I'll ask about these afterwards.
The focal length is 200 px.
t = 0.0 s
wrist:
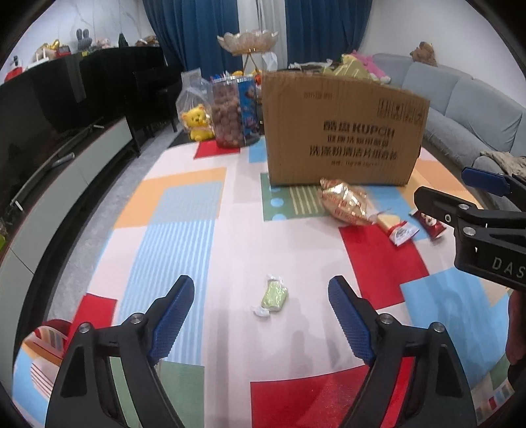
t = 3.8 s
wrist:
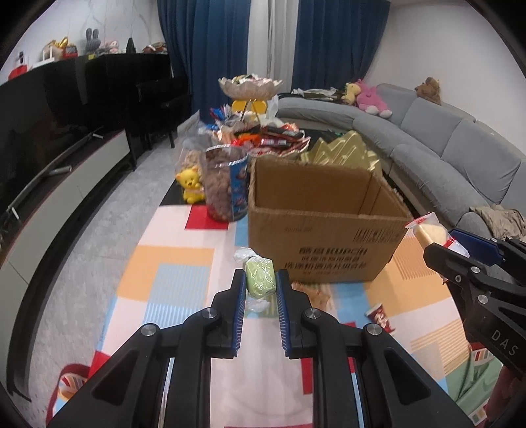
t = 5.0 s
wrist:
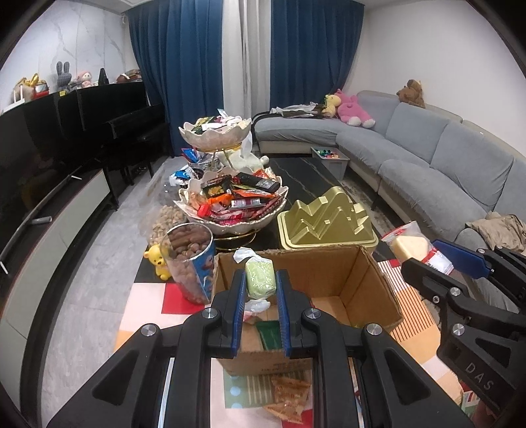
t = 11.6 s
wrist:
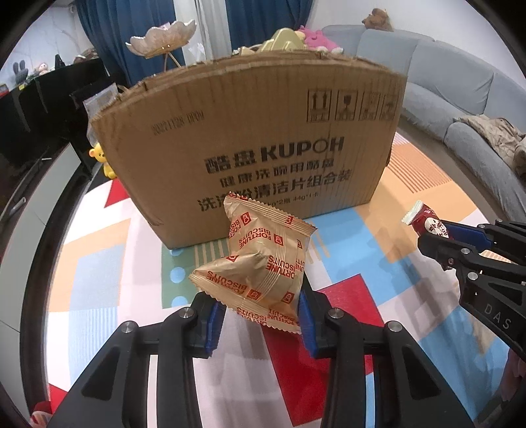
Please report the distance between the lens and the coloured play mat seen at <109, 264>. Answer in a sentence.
I'd estimate 19.6cm.
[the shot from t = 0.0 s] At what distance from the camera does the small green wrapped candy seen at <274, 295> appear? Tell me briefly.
16.5cm from the camera.
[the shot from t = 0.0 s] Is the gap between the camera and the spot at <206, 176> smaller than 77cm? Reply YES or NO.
YES
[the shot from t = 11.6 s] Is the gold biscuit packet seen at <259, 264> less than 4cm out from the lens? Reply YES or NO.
NO
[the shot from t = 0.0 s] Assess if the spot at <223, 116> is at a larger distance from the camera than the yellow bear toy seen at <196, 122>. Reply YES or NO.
NO
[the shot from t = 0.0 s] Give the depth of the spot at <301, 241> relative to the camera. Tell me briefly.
Around 21.5cm.
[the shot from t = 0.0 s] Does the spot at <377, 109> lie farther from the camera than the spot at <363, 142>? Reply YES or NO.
NO
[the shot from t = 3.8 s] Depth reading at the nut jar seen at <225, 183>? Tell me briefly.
About 37.1cm from the camera.
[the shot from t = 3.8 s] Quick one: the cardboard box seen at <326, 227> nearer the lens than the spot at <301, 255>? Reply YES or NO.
YES
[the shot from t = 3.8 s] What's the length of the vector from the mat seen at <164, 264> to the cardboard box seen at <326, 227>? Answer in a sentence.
It comes to 29.2cm.
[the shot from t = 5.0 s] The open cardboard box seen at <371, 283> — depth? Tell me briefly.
Estimated at 26.9cm.
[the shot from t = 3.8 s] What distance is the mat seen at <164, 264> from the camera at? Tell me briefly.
About 34.6cm.
